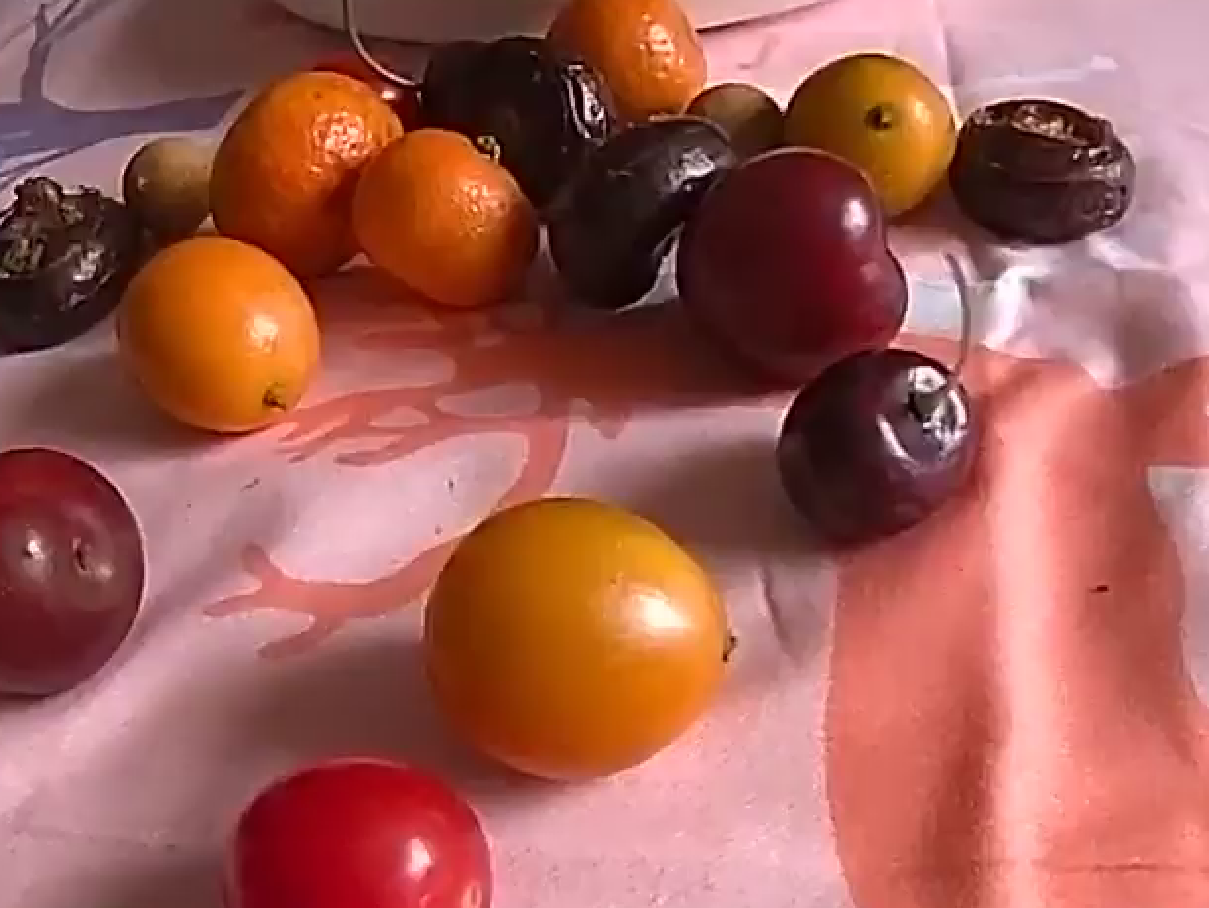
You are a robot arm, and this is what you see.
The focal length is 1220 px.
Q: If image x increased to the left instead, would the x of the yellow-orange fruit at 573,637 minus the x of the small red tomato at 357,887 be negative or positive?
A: negative
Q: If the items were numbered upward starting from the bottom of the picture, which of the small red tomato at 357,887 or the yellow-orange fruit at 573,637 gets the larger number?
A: the yellow-orange fruit
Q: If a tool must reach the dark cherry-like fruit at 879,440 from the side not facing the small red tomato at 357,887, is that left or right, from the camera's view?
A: right
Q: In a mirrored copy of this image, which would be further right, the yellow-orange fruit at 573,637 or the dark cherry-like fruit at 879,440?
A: the yellow-orange fruit
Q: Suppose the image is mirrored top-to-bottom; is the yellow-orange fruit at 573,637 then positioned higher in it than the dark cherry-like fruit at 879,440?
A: yes
